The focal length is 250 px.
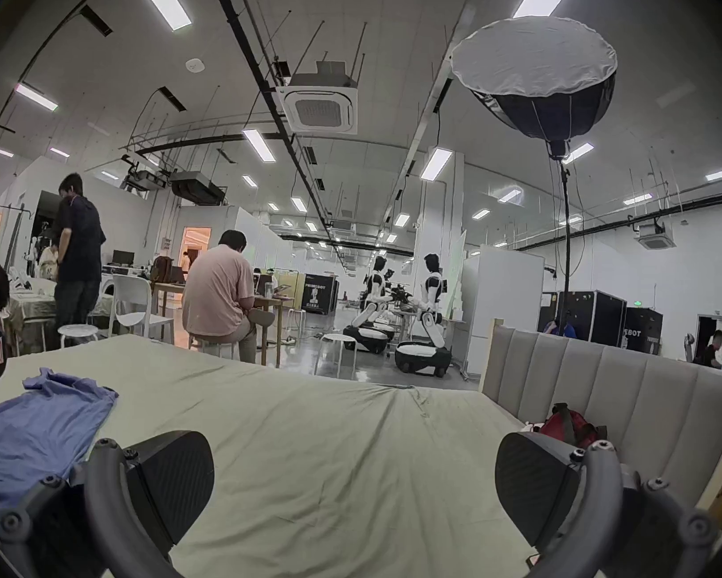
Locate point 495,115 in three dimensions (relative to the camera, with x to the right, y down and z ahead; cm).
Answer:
(67.5, -88.9, 97.2)

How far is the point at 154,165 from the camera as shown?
4814mm

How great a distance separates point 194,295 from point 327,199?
7950 millimetres

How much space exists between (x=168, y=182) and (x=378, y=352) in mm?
7270

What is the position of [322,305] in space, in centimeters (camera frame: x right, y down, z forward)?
(-117.8, 49.8, 767.9)

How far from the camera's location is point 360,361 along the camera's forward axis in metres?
3.329

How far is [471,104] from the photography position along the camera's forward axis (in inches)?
156.06

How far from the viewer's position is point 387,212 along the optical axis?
7931 mm

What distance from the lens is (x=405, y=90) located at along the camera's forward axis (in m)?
4.009

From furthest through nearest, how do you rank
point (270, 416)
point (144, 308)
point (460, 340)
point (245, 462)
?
point (460, 340) > point (144, 308) > point (270, 416) > point (245, 462)

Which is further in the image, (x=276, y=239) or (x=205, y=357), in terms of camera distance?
(x=276, y=239)

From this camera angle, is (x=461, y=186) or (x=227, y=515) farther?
(x=461, y=186)

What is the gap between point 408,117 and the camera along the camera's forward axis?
4.841 m

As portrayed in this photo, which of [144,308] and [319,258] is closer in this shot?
[144,308]

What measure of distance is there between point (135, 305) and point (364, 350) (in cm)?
316.2

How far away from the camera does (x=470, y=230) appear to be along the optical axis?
25.611 feet

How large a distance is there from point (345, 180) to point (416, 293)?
5.903m

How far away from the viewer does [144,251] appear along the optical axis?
5577mm

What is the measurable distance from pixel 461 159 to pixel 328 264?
5.202 metres

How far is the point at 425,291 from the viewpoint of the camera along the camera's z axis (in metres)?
3.042

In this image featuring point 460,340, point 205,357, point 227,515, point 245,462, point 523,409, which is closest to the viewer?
point 227,515

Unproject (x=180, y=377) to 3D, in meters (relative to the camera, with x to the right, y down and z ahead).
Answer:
(-0.664, 0.312, 0.734)

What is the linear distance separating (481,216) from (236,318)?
8092 millimetres
